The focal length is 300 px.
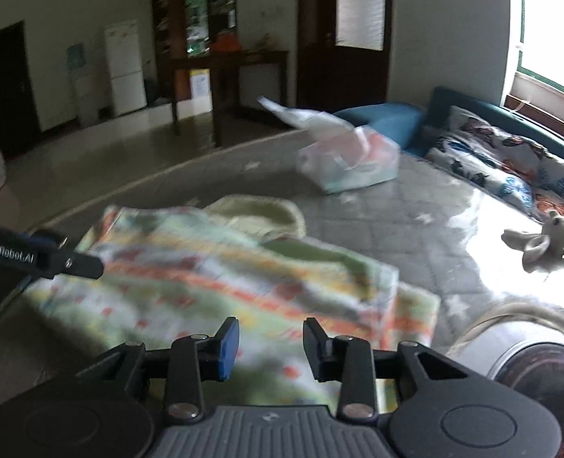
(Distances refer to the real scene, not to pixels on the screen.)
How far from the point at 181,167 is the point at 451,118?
59.71 inches

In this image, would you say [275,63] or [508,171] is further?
[275,63]

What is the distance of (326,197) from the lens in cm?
36.2

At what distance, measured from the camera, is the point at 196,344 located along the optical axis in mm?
85

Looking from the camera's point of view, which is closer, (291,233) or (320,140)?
(291,233)

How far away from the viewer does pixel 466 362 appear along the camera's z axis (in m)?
0.177

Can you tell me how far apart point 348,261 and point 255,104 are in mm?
2887

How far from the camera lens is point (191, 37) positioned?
358.2 centimetres

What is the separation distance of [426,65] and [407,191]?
164.0cm

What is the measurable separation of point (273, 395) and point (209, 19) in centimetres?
383.5

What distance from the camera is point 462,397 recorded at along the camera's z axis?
0.052m

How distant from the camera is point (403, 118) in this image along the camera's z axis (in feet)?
4.308

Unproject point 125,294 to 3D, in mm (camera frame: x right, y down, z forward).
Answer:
(-120, 49, 203)

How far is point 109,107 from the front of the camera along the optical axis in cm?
360.9

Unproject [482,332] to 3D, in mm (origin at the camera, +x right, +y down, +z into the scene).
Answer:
(171, 83, 198)

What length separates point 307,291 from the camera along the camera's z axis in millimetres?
215

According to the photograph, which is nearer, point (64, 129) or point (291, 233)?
point (291, 233)

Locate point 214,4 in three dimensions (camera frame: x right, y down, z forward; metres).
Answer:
(-0.746, -2.658, 2.678)

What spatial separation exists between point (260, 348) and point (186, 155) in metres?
2.336

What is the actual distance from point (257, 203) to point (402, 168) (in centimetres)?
27.2

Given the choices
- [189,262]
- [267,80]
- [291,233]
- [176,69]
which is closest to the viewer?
[189,262]

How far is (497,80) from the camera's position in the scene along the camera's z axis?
1.203 meters

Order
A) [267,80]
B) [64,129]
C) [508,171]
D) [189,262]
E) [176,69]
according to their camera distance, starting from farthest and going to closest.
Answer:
[64,129], [267,80], [176,69], [508,171], [189,262]
